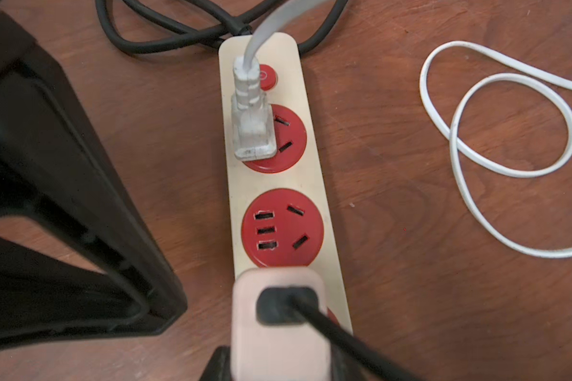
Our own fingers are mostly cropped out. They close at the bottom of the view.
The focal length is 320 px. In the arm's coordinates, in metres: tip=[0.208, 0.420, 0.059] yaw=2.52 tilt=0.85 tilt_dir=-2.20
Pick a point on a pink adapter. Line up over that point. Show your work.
Pink adapter: pixel (280, 347)
Where the gripper would land: (285, 366)
Error right in the image ~ -0.001 m
Error up in the image ~ 0.005 m
Image right, in the arm's axes = (cos(yaw), sin(yaw)) = (cos(2.52), sin(2.52)) = (-0.813, 0.582)
Image up, in the arm's axes = (-sin(yaw), cos(yaw)) = (-0.582, -0.813)
Move = error right * image right + error up * image up = -0.001 * (-0.813, 0.582) + 0.005 * (-0.582, -0.813) = (-0.002, -0.005) m
Target = tip + move = (0.208, 0.420) + (-0.002, -0.005) = (0.206, 0.415) m
Distance to move = sqrt((-0.002)**2 + (-0.005)**2) = 0.005 m
Lined up before moving (within 0.02 m)? 0.005 < 0.02, so yes
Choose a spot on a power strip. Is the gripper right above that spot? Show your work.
Power strip: pixel (280, 181)
Where the gripper would land: (285, 366)
Error right in the image ~ -0.003 m
Error up in the image ~ 0.068 m
Image right, in the arm's axes = (cos(yaw), sin(yaw)) = (cos(2.52), sin(2.52)) = (-0.813, 0.582)
Image up, in the arm's axes = (-sin(yaw), cos(yaw)) = (-0.582, -0.813)
Move = error right * image right + error up * image up = -0.003 * (-0.813, 0.582) + 0.068 * (-0.582, -0.813) = (-0.037, -0.057) m
Target = tip + move = (0.208, 0.420) + (-0.037, -0.057) = (0.171, 0.363) m
Distance to move = sqrt((-0.037)**2 + (-0.057)**2) = 0.068 m
Lined up (within 0.02 m)? 0.068 >= 0.02, so no
